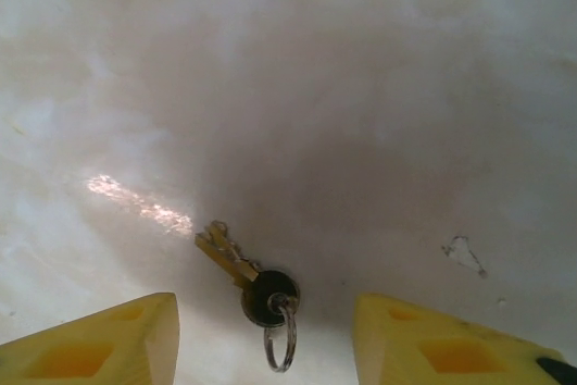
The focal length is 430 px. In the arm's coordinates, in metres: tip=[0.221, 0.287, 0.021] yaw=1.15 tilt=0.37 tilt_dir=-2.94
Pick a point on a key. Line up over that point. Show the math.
Key: at (243, 275)
Going straight down, the gripper lands at: (275, 289)
Gap right in the picture ~ -0.008 m
Gap up in the picture ~ 0.003 m
Picture right, in the arm's axes = (cos(yaw), sin(yaw)) = (cos(1.15), sin(1.15)) = (0.408, 0.913)
Picture up, in the arm's axes = (-sin(yaw), cos(yaw)) = (-0.913, 0.408)
Move = gap right * picture right + gap up * picture up = -0.008 * (0.408, 0.913) + 0.003 * (-0.913, 0.408) = (-0.006, -0.006) m
Target = tip + move = (0.221, 0.287) + (-0.006, -0.006) = (0.215, 0.281) m
Distance to move = sqrt((-0.006)**2 + (-0.006)**2) = 0.008 m
Already lined up (within 0.02 m)? 0.008 < 0.02, so yes
